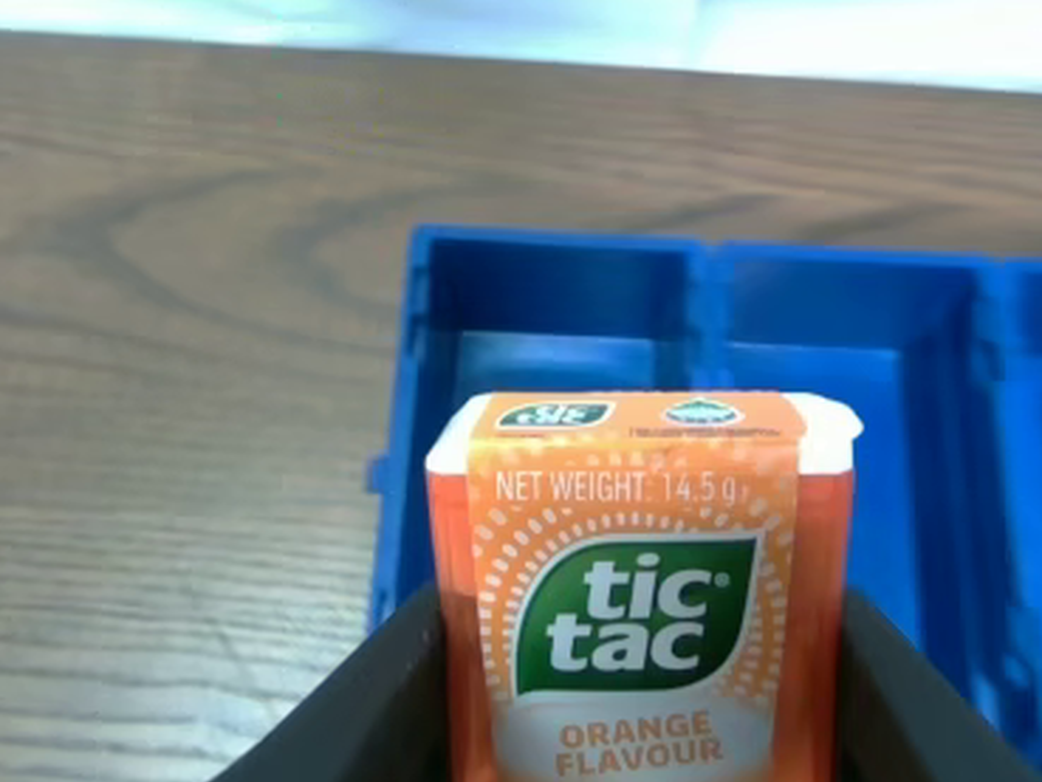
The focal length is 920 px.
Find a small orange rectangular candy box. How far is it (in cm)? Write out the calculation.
Location: (639, 512)
Opposite edges: (444, 601), (840, 601)
Size in the image = 840 - 444 = 396 px
Real size: about 3.5 cm
Distance = focal length * real size / size in the image = 920 * 3.5 / 396 = 8.1 cm
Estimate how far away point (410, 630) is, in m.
0.084
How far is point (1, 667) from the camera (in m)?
0.316
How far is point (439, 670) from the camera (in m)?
0.085
